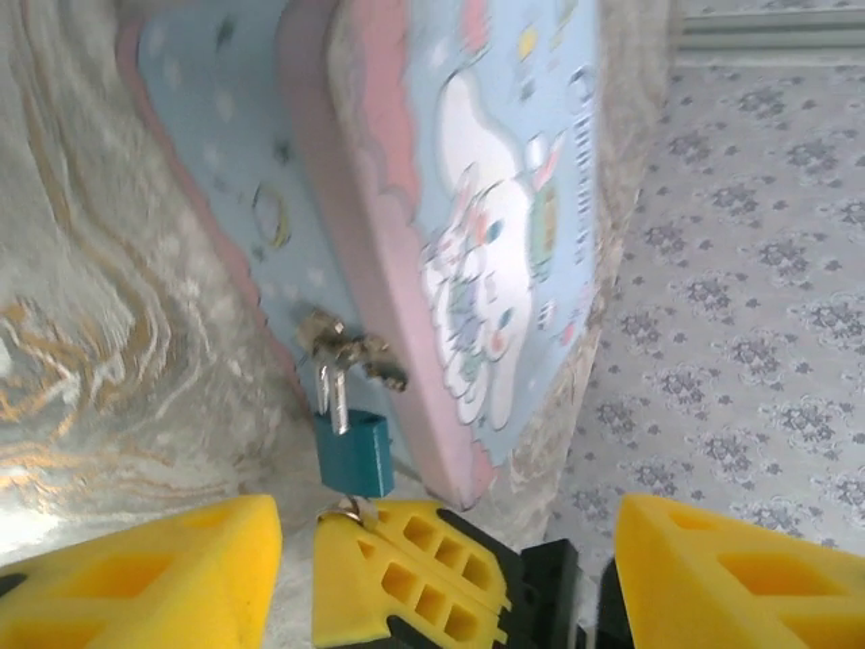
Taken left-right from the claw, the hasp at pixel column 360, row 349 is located 2 centimetres left.
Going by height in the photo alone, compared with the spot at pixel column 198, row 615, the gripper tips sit higher.
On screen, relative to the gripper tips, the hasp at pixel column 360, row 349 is higher.
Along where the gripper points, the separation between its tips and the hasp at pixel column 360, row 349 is 6 centimetres.
